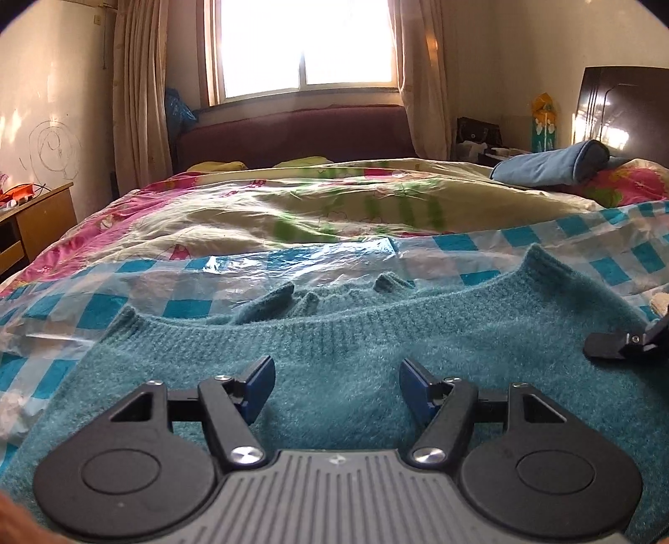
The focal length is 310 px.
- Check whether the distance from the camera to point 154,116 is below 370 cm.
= Yes
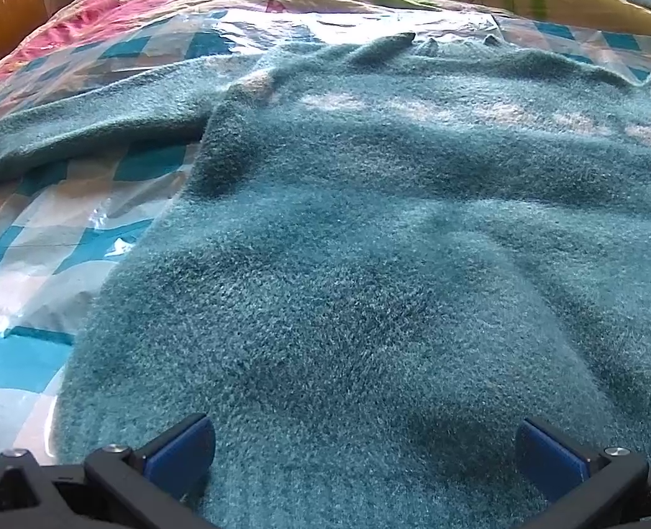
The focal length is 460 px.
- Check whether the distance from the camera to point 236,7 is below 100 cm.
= Yes
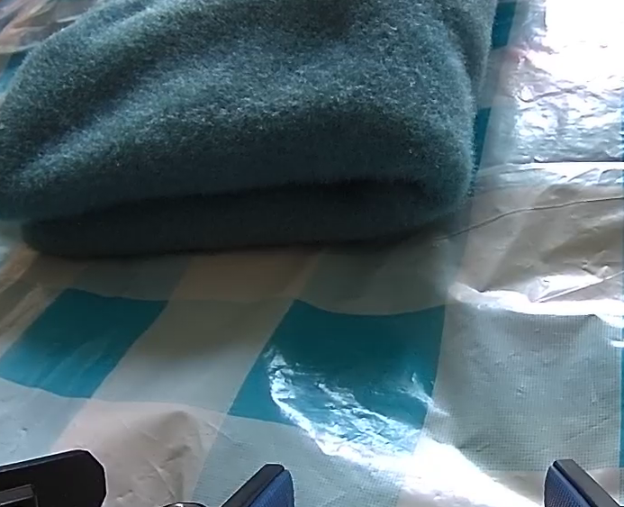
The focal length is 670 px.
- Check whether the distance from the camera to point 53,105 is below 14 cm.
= No
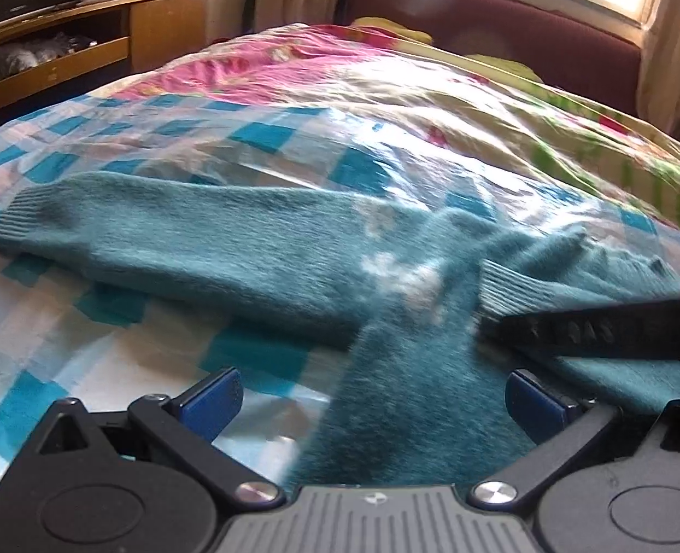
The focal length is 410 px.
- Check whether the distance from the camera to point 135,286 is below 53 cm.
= Yes
